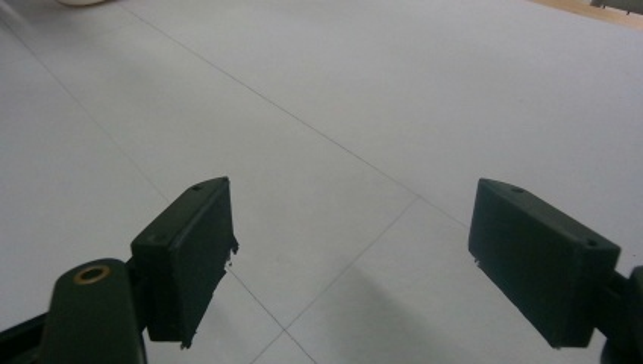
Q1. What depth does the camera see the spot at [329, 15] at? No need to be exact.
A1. 32 centimetres

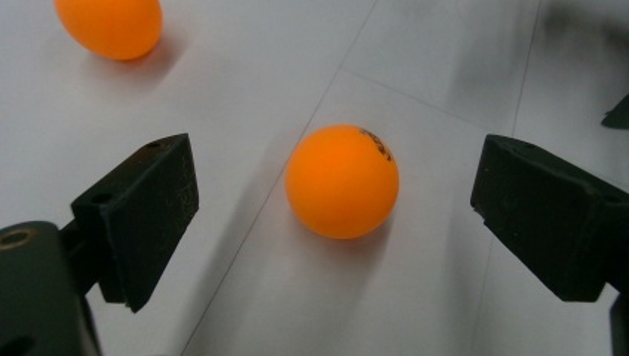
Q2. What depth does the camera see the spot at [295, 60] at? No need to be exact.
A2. 17 centimetres

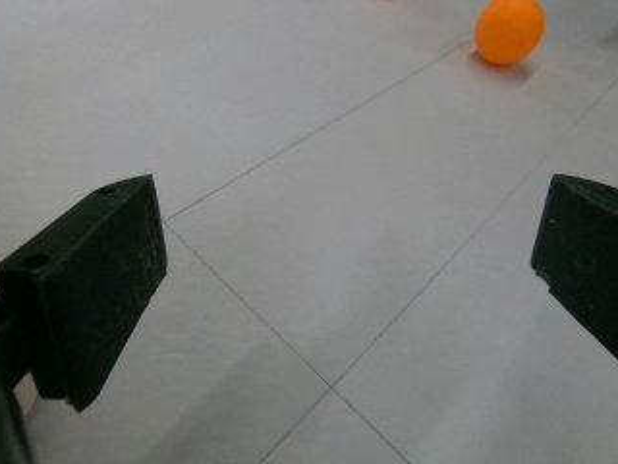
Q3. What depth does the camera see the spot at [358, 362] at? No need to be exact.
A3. 14 centimetres

